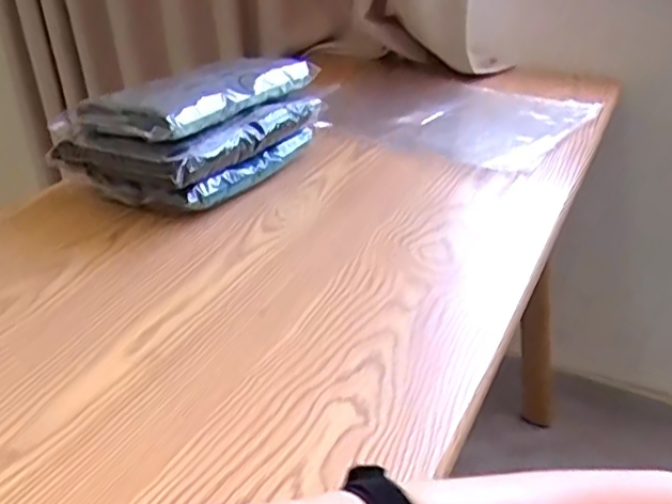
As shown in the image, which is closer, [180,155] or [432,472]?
[432,472]

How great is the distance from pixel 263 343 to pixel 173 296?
0.12 meters

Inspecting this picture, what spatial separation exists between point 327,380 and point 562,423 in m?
1.13

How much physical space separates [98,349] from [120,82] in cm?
110.7

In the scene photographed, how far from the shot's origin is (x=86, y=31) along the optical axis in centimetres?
152.3

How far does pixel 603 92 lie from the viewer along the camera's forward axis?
3.521 ft

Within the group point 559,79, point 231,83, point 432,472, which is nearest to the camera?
point 432,472

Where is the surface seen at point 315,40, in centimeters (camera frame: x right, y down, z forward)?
(-4.1, -42.5, 135.4)

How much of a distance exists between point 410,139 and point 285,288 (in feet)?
1.26

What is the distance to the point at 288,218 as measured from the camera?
2.500 feet

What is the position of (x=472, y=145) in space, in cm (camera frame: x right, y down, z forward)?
(18.8, -14.6, 92.7)

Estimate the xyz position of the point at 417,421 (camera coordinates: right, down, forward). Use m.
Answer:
(0.058, 0.122, 0.486)

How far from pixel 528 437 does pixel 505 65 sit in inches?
31.45

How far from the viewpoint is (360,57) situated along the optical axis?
1345 mm

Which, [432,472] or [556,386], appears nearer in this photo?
[432,472]

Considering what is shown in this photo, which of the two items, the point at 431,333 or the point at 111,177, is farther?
the point at 111,177

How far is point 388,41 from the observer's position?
50.17 inches

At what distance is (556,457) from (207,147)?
1.16m

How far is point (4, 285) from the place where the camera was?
63.5 cm

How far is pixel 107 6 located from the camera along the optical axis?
1.46 meters

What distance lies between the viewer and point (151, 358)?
0.56 m

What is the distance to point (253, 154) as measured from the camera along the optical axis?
31.22 inches

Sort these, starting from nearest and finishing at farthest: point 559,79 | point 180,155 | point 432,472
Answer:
point 432,472
point 180,155
point 559,79
